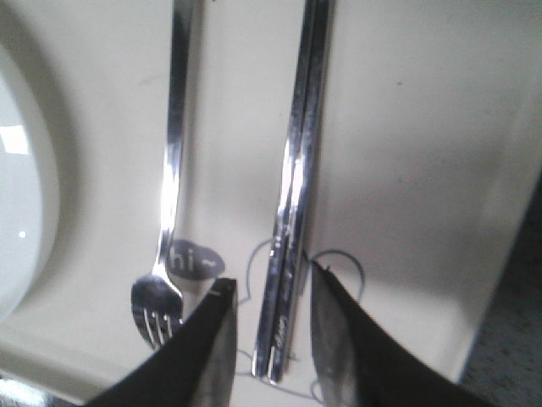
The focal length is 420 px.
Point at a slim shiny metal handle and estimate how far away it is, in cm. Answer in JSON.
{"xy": [273, 338], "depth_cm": 17.9}
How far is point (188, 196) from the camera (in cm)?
17.3
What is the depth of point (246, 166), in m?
0.163
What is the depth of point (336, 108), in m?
0.148
